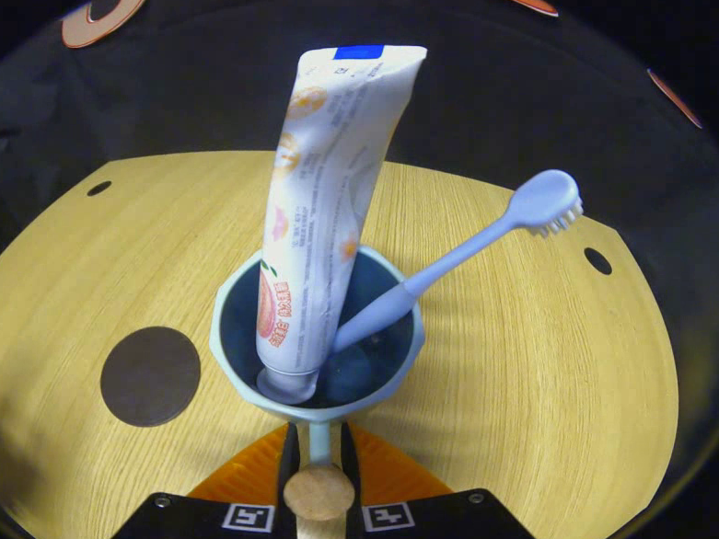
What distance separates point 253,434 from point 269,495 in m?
0.083

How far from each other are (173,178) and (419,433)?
1.490ft

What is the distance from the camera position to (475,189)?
35.8 centimetres

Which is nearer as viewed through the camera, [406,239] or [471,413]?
[471,413]

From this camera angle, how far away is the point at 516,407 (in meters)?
0.157

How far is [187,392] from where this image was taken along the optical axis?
5.89 inches

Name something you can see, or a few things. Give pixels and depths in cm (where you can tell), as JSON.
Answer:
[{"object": "round wooden knob", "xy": [319, 491]}, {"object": "toothpaste", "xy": [327, 211]}, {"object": "toothbrush", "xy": [459, 257]}, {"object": "cup", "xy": [238, 308]}, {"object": "desktop", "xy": [551, 376], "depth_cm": 17.4}, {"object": "coaster", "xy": [150, 376], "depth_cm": 15.2}]

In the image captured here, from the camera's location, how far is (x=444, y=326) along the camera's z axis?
0.658 ft

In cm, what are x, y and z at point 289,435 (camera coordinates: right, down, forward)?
(-2.9, 8.3, 10.9)

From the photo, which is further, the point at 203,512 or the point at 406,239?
the point at 406,239

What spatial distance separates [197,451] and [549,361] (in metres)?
0.254

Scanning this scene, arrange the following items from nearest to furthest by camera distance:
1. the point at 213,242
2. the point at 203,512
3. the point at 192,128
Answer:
the point at 203,512 → the point at 213,242 → the point at 192,128

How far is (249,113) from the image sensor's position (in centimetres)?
35.3

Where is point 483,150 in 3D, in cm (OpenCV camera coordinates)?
(17.7, -18.9, 35.4)

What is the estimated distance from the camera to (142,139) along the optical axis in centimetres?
38.7

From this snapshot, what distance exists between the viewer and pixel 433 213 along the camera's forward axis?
0.997ft

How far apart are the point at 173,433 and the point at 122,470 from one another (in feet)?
0.181

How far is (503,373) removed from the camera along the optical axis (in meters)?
0.175
